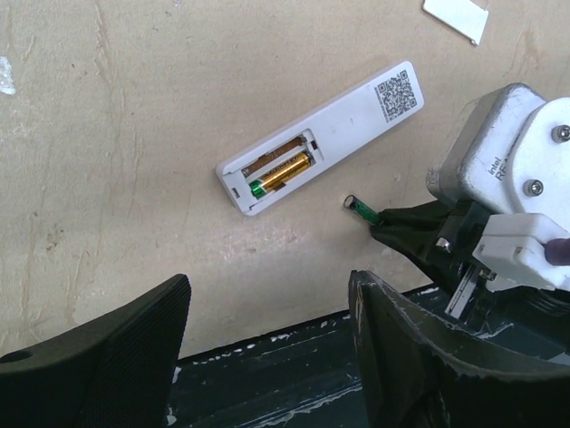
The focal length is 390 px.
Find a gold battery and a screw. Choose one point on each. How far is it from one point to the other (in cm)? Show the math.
Gold battery: at (271, 180), depth ≈ 23.8 cm
Screw: at (562, 131), depth ≈ 11.9 cm
Gap in the image plane ≈ 9.7 cm
Depth gap = 23.8 − 11.9 = 11.9 cm
Total distance = √(gap in the image plane² + depth gap²) = √(9.7² + 11.9²) = 15.4 cm
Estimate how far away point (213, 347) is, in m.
0.264
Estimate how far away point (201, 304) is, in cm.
25.5
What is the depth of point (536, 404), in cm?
4.6
